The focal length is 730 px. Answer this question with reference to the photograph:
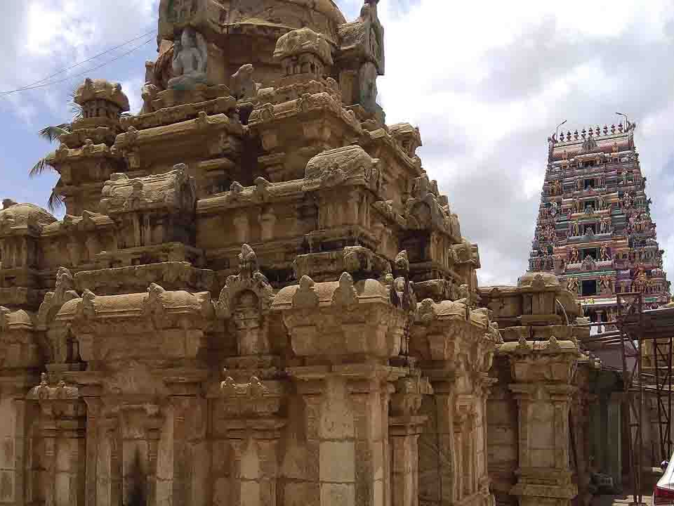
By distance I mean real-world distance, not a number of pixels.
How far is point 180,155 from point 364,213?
367cm

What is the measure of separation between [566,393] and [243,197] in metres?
8.68

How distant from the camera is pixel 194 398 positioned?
30.0ft

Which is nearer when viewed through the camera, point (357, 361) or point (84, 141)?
point (357, 361)

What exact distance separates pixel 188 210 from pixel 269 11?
454cm

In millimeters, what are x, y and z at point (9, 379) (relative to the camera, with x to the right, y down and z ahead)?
(-4912, 1892, 10683)

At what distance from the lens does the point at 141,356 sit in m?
9.30

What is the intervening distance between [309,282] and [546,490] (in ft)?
28.6

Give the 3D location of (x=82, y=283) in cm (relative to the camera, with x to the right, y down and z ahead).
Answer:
(-355, 43, 998)

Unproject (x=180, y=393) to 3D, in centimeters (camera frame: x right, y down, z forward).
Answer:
(-196, 177, 905)

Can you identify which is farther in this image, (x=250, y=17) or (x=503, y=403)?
(x=503, y=403)

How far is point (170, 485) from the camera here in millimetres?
8977

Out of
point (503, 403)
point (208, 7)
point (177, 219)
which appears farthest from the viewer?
point (503, 403)

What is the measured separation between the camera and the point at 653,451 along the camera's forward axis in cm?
2511

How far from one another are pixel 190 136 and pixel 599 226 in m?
47.4

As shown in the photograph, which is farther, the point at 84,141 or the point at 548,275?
the point at 548,275

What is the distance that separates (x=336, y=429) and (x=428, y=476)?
2632 millimetres

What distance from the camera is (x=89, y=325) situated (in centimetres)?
928

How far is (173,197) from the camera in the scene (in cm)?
971

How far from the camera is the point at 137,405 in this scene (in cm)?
935

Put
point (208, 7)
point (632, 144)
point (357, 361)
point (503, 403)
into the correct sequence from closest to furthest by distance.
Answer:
1. point (357, 361)
2. point (208, 7)
3. point (503, 403)
4. point (632, 144)

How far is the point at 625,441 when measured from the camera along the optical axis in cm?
2395

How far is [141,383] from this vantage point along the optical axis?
934cm
